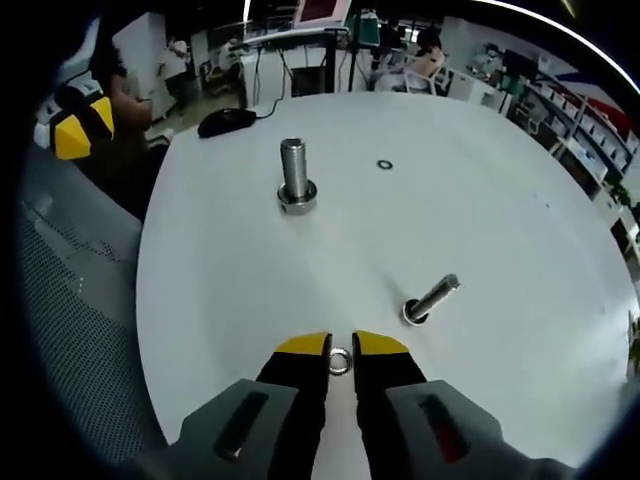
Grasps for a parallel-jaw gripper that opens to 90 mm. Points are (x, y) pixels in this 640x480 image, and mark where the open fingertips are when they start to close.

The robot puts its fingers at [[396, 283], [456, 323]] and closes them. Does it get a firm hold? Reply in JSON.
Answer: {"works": true}

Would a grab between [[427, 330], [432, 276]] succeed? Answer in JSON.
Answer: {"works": true}

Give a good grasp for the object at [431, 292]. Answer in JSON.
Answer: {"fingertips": [[414, 327], [438, 276]]}

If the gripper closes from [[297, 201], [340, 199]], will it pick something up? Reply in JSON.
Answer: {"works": false, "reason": "misses"}

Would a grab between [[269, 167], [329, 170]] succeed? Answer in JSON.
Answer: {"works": true}

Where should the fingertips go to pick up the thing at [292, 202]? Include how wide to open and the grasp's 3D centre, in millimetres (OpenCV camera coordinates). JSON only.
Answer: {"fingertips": [[277, 174], [314, 172]], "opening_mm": 32, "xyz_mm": [-33, -55, 170]}

